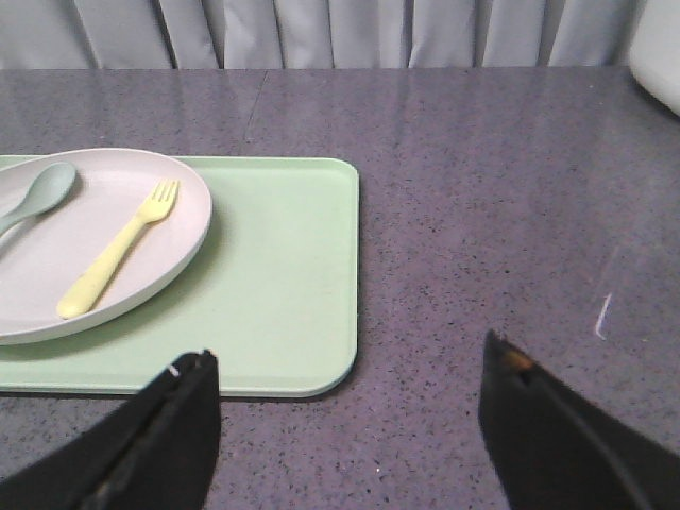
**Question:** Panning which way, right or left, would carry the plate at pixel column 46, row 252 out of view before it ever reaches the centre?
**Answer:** right

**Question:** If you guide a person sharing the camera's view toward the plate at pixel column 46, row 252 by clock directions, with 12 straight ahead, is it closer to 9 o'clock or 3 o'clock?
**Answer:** 9 o'clock

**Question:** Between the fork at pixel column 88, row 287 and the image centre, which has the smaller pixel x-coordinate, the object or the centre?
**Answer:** the object

